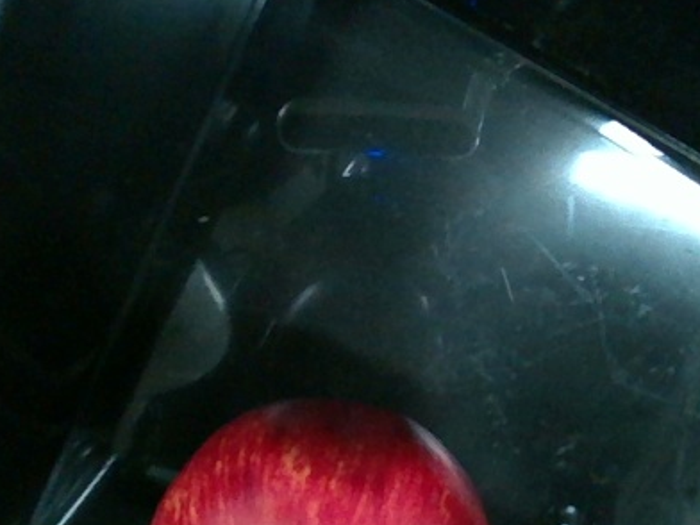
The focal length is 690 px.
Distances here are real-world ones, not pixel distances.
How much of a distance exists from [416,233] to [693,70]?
0.082m

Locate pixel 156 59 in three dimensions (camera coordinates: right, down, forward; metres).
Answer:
(-0.040, -0.041, 0.147)

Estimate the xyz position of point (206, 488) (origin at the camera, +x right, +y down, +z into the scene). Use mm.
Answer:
(-26, 41, 122)

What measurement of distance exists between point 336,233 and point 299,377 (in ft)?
0.147

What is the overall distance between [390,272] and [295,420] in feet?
0.237

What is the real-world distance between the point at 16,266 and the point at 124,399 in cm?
8.7

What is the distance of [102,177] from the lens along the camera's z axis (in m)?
0.150

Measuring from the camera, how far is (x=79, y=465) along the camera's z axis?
0.705 feet

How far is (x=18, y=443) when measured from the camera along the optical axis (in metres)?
0.179

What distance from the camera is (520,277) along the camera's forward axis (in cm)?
19.4

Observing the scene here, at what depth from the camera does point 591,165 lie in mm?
187

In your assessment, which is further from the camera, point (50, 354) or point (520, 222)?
point (520, 222)

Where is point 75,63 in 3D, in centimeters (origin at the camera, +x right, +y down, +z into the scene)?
(-4.5, -3.3, 11.9)

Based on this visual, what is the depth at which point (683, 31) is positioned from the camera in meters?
0.119

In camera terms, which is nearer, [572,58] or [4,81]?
[4,81]

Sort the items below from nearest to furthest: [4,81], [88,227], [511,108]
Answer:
[4,81]
[88,227]
[511,108]

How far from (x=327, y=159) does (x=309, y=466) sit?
9.7cm

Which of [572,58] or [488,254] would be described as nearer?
[572,58]

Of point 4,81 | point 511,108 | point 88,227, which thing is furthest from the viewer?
point 511,108

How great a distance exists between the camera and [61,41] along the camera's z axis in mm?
112

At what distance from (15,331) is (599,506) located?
170 millimetres

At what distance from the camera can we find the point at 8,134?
110mm

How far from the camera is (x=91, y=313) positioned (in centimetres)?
18.5
